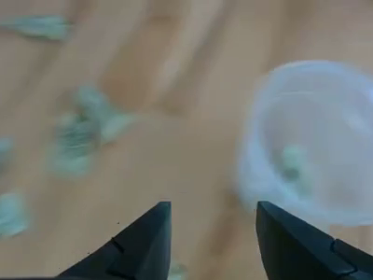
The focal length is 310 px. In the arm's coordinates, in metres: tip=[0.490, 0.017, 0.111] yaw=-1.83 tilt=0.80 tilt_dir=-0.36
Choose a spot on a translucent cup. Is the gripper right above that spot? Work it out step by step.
Translucent cup: pixel (334, 140)
Spot straight below the gripper: (188, 263)
Offset right in the image ≈ 0.107 m
Offset up in the image ≈ 0.087 m
Image right, in the arm's axes = (cos(yaw), sin(yaw)) = (cos(-1.83), sin(-1.83)) = (-0.256, -0.967)
Image up, in the arm's axes = (-sin(yaw), cos(yaw)) = (0.967, -0.256)
Move = offset right × image right + offset up × image up = 0.107 × (-0.256, -0.967) + 0.087 × (0.967, -0.256) = (0.057, -0.126) m
New position = tip + move = (0.490, 0.017) + (0.057, -0.126) = (0.547, -0.109) m
Length of the move = √(0.057² + (-0.126)²) = 0.138 m
Lined up (within 0.02 m)? 0.138 ≥ 0.02, so no
